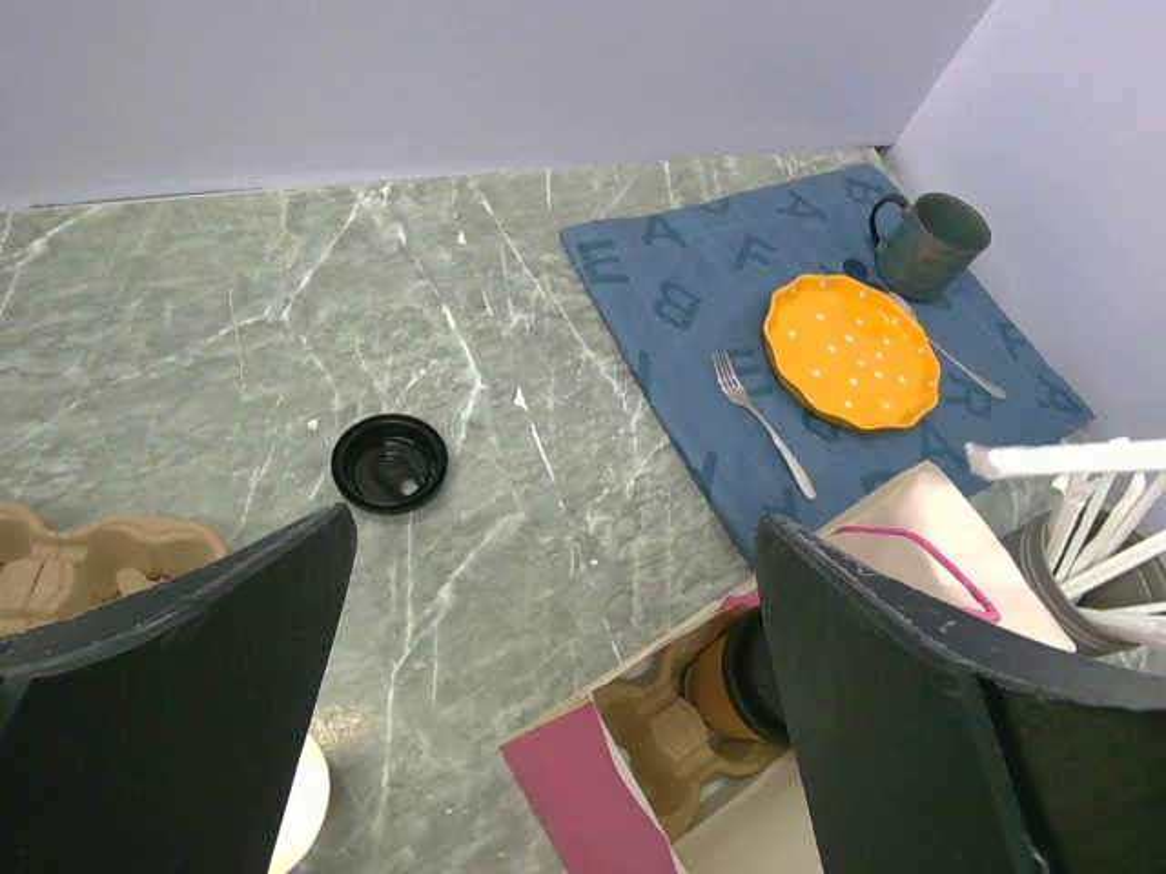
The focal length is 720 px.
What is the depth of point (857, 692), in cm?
9.4
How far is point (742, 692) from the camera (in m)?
0.44
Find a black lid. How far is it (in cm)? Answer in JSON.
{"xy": [390, 459], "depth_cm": 58.1}
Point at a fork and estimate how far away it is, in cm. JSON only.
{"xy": [726, 377], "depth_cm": 69.7}
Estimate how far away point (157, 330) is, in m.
0.60
